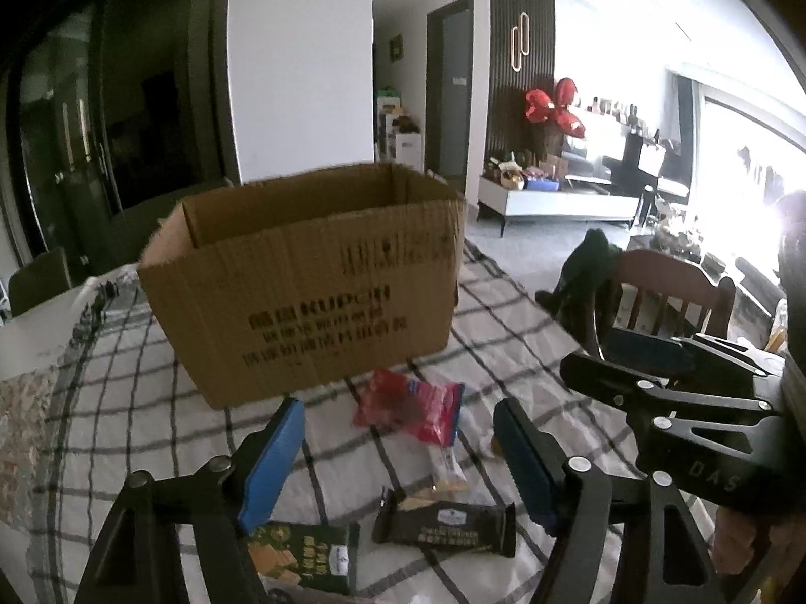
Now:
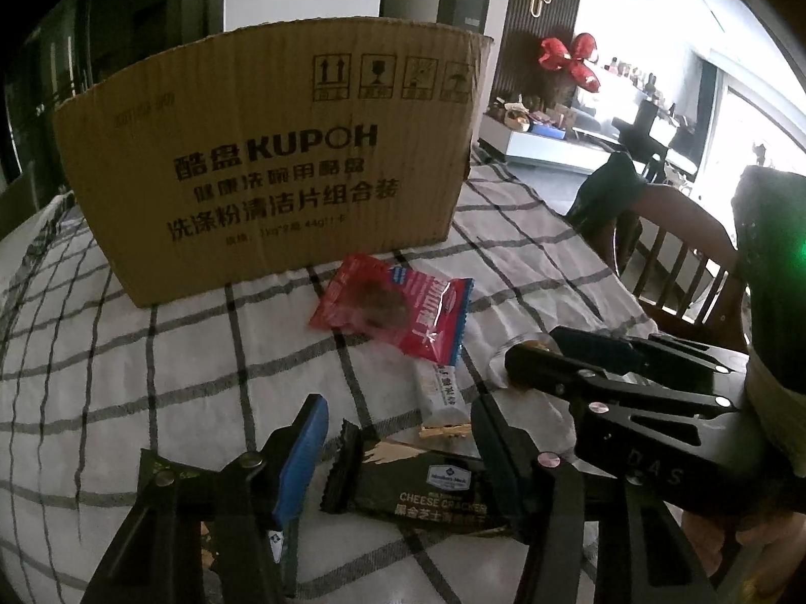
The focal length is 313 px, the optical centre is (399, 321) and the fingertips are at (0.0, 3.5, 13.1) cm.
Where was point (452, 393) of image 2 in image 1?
[452, 464]
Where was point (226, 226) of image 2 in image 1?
[286, 356]
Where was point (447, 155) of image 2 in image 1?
[440, 294]
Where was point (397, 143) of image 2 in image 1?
[404, 294]
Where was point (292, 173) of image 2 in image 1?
[333, 322]
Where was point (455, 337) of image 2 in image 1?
[453, 427]
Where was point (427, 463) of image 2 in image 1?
[438, 508]
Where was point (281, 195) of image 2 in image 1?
[326, 336]
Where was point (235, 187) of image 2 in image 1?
[293, 332]
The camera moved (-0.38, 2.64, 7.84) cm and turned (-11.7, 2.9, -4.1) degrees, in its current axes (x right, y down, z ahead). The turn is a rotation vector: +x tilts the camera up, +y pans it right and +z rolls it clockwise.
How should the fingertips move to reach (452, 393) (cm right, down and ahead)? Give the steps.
Same point in image 1: (452, 464)
Lens distortion: too large to triangulate
Depth ≈ 14.1 cm
Right of the camera ≈ 2.5 cm
Down from the camera ≈ 3.4 cm
From the fingertips = (right, down, depth) - fingertips = (2.5, 3.4, 14.1) - (0.0, 3.5, 13.1) = (2.5, -0.1, 1.0) cm
Between the fingers? maybe
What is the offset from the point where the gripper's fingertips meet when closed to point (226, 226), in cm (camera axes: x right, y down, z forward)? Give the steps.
Same point in image 1: (286, 356)
Lens distortion: too large to triangulate
Depth ≈ 14.6 cm
Right of the camera ≈ -9.5 cm
Down from the camera ≈ -5.2 cm
From the fingertips = (right, down, depth) - fingertips = (-9.5, -5.2, 14.6) - (0.0, 3.5, 13.1) = (-9.5, -8.7, 1.5) cm
Between the fingers? no
